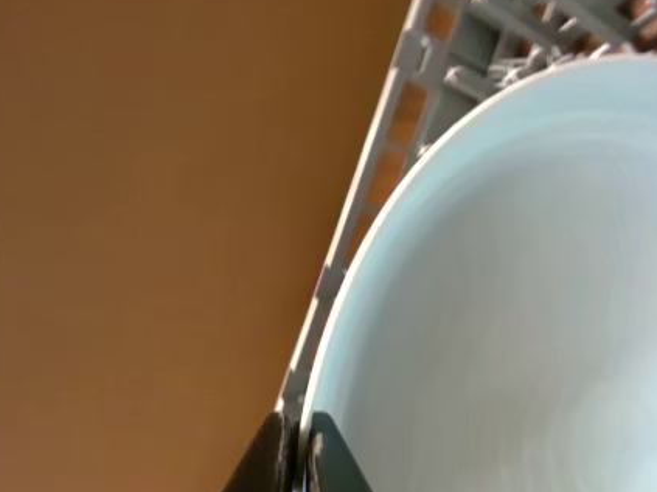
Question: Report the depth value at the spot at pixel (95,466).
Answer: The distance from the camera to the spot at pixel (95,466) is 519 mm.

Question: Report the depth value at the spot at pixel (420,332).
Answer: The distance from the camera to the spot at pixel (420,332) is 125 mm.

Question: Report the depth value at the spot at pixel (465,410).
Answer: The distance from the camera to the spot at pixel (465,410) is 132 mm.

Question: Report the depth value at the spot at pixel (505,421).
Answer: The distance from the camera to the spot at pixel (505,421) is 135 mm.

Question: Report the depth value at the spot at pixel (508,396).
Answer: The distance from the camera to the spot at pixel (508,396) is 135 mm.

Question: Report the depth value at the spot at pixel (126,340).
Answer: The distance from the camera to the spot at pixel (126,340) is 498 mm.

